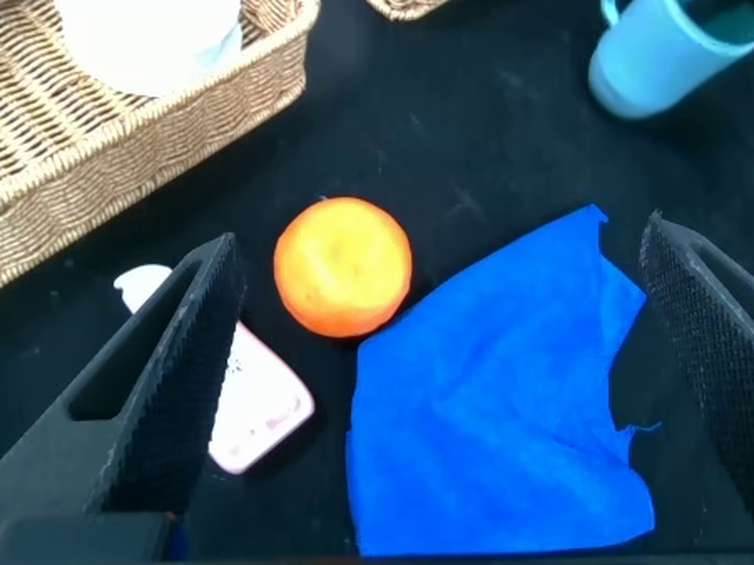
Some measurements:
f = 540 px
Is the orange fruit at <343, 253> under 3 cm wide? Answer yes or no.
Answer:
no
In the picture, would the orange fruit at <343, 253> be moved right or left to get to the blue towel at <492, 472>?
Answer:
right
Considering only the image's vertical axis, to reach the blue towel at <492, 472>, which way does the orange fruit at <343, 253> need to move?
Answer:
down
